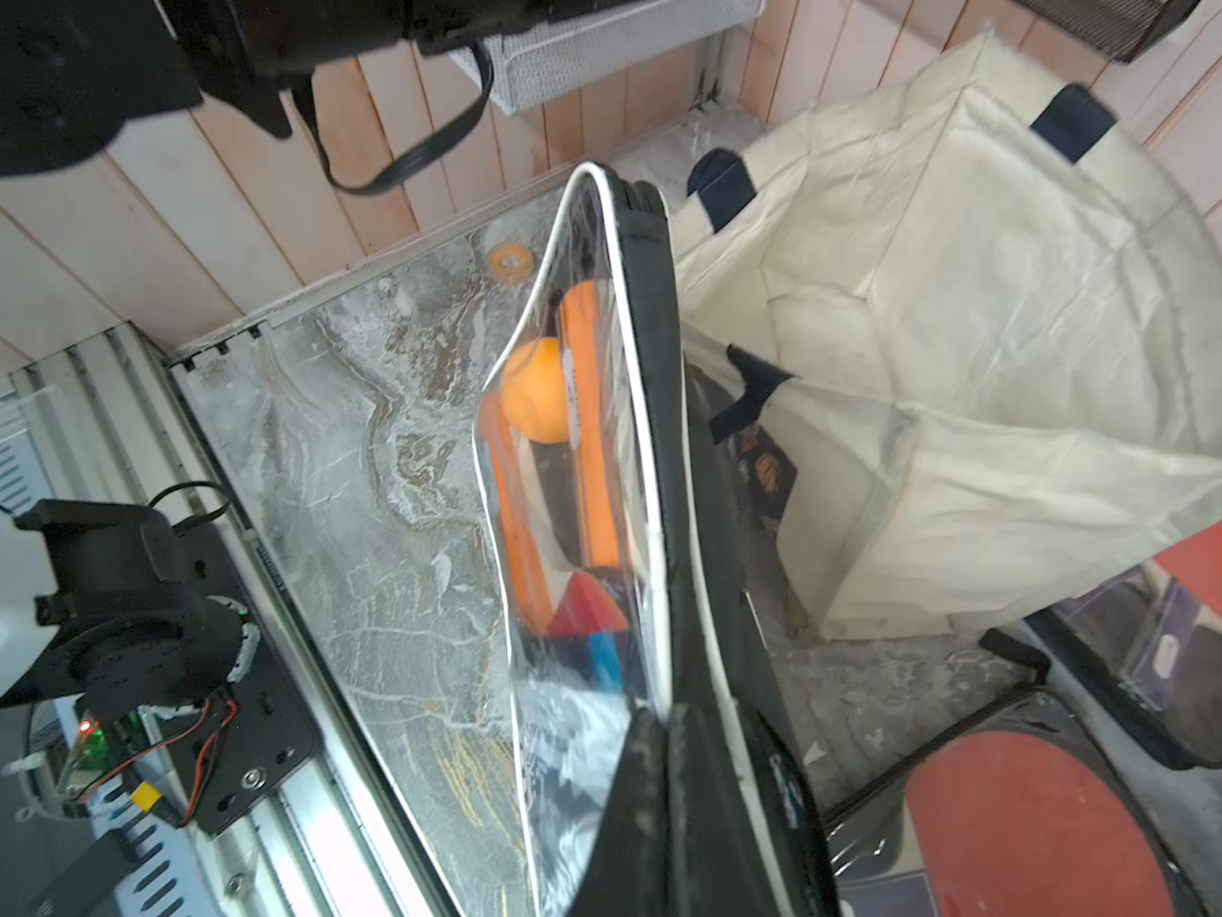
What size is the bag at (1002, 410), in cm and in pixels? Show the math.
Physical size: about 30.8 cm
Edges: (862, 99), (1083, 589)
Apparent size = sqrt((1083 - 862)^2 + (589 - 99)^2) = 538 px
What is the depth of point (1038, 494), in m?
0.238
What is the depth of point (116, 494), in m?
0.416
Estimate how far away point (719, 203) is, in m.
0.340
